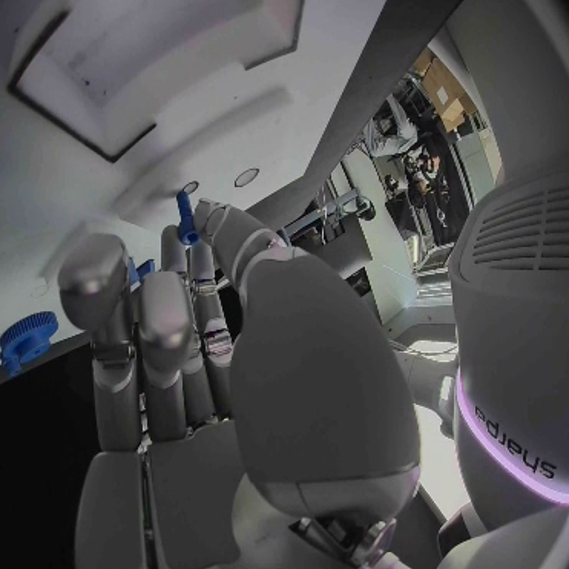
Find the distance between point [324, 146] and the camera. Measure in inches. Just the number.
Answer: 8.7
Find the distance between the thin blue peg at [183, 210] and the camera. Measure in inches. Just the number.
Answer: 4.2
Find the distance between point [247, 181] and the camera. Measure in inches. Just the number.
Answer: 6.6
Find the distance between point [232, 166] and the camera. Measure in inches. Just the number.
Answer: 5.0
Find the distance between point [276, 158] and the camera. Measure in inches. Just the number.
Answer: 6.5
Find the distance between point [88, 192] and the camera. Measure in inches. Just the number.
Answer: 2.5
